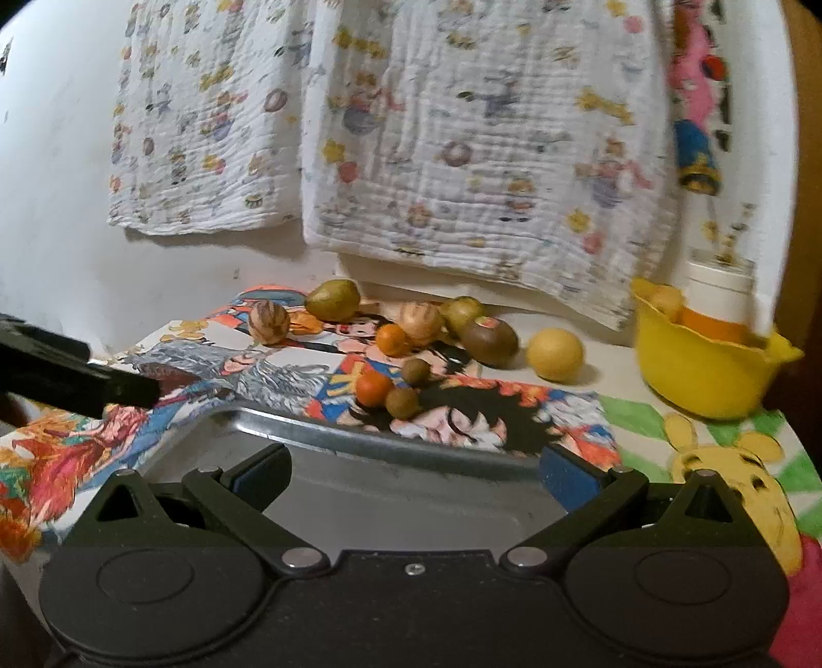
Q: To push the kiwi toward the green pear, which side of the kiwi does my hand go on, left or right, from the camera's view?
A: Right
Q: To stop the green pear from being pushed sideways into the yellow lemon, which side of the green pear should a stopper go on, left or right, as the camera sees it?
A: Right
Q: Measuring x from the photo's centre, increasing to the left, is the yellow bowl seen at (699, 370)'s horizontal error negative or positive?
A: Negative
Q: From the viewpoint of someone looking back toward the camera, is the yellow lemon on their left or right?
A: Left
